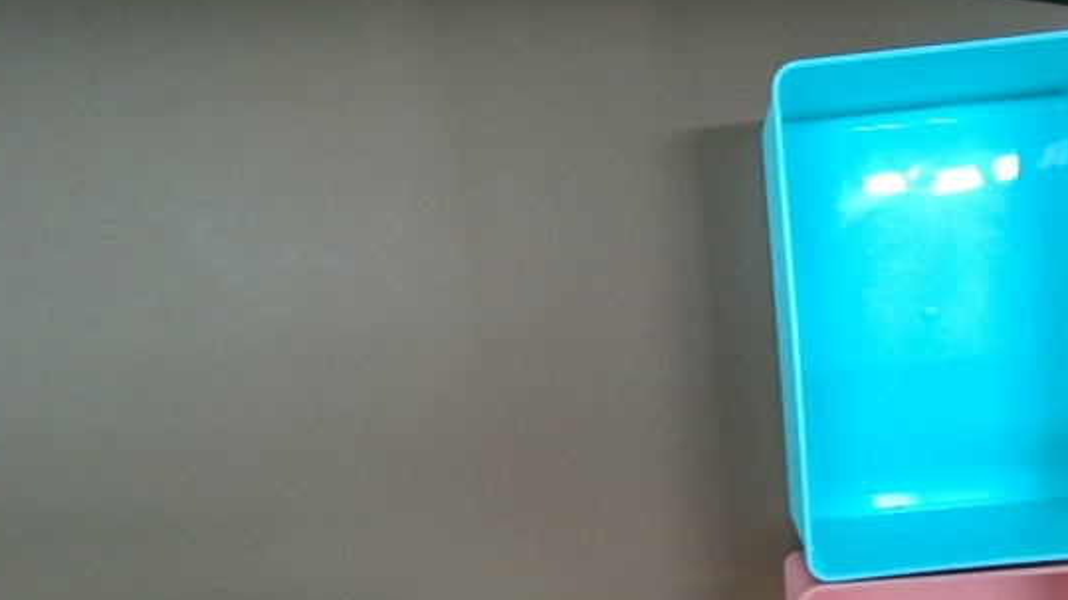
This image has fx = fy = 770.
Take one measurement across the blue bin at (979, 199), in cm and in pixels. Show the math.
Physical span ~ 32.1 cm
Opposite edges: (971, 41), (1010, 561)
Span in pixels = sqrt((1010 - 971)**2 + (561 - 41)**2) = 521 px
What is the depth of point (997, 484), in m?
0.577
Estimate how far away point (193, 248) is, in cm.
57.4
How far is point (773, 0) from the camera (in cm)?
54.3
